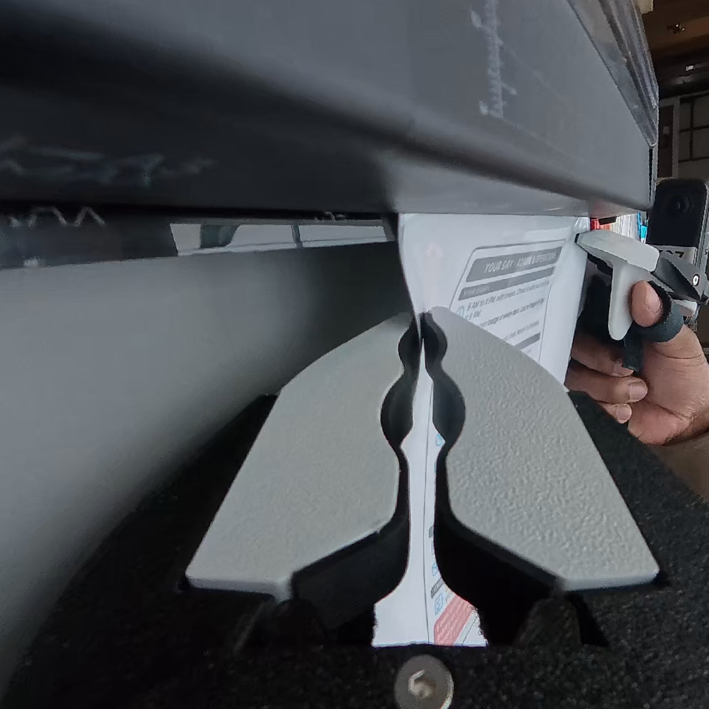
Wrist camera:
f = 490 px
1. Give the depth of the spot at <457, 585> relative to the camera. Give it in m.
roughly 0.073 meters
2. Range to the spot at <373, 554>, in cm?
roughly 7.0 centimeters
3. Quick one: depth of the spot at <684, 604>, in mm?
roughly 55 millimeters
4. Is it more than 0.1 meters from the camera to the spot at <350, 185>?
nope
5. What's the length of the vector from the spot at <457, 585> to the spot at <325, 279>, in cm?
roughly 8.9 centimeters
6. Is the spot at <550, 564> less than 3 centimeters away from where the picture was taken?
nope
